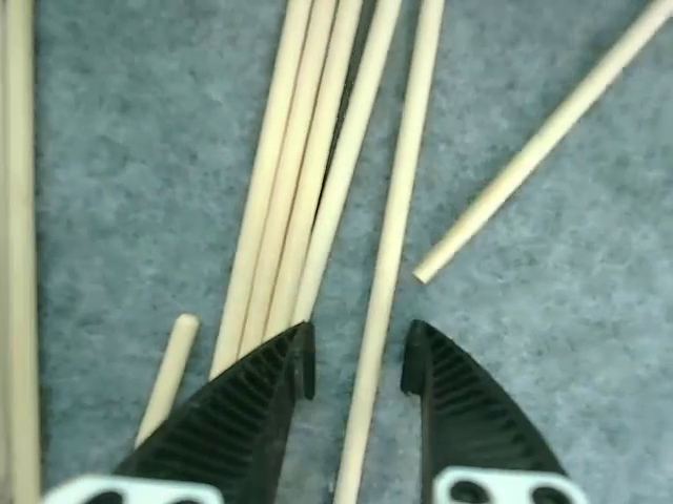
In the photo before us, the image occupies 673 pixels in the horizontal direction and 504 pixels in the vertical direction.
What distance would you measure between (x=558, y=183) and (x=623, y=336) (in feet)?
0.136

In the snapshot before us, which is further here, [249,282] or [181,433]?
[249,282]

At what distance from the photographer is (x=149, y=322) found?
117mm

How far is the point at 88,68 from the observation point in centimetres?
11.1

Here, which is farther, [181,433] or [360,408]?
[360,408]

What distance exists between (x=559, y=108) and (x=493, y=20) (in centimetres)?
2.6

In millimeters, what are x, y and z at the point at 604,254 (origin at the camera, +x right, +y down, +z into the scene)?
(64, 1, 118)

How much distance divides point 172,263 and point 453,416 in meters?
0.074

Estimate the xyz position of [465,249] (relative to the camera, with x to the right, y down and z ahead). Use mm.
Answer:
(29, -1, 118)

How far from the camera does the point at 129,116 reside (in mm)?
113

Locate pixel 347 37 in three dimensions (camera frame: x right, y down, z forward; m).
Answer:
(0.000, -0.051, 0.112)

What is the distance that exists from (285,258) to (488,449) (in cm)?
6.1

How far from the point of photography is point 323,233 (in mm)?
114

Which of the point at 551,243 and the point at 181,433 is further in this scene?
the point at 551,243

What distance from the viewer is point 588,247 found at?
0.118 m

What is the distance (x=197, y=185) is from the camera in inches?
4.53

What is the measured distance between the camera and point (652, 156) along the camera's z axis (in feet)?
0.384

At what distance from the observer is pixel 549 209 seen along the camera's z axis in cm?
11.7

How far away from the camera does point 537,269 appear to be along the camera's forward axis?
0.118 metres

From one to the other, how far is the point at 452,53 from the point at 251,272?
7.1cm

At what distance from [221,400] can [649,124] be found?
0.388 feet
